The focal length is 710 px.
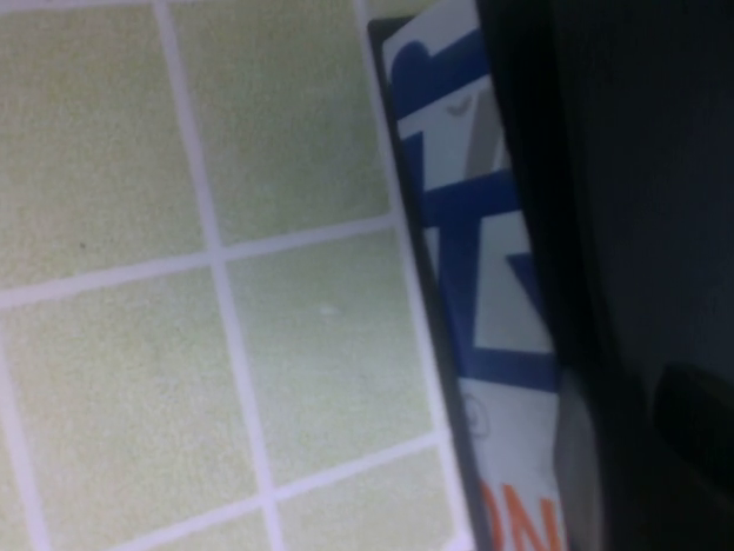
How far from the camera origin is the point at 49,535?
12.3 cm

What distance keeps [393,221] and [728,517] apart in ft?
0.298

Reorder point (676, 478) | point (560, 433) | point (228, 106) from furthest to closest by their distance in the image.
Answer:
1. point (228, 106)
2. point (560, 433)
3. point (676, 478)

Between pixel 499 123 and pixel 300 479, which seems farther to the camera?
pixel 300 479

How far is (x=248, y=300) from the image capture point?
137 millimetres

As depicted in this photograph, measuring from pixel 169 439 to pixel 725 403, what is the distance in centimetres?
9.2

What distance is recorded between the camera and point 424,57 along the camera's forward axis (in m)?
0.135

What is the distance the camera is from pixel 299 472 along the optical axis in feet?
0.459

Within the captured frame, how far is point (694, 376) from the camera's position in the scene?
116 mm

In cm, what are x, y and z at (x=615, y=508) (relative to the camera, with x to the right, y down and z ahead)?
(2.5, 2.4, 7.3)

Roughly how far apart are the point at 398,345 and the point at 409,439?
0.020m

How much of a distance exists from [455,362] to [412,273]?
0.021m

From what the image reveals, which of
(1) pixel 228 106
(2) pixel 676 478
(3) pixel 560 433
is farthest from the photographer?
(1) pixel 228 106

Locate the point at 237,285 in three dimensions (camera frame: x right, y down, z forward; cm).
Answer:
(-2.5, 0.2, 13.6)

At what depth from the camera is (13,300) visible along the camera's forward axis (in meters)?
0.121

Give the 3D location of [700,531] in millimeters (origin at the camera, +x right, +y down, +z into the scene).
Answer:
(32, 24, 68)

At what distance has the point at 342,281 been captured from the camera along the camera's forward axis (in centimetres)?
14.4

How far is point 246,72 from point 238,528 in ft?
0.284

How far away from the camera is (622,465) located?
0.082 meters

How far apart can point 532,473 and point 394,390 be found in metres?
0.033

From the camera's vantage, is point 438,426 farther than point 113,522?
Yes

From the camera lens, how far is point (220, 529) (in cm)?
13.4

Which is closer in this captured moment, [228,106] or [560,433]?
[560,433]
